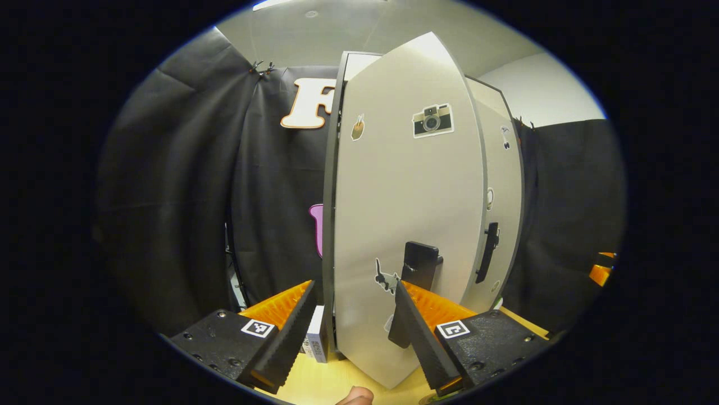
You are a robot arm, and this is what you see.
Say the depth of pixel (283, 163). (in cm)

62.2 cm

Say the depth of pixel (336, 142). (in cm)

30.4 cm

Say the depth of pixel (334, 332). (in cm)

33.6 cm

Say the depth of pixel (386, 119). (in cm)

21.0 cm

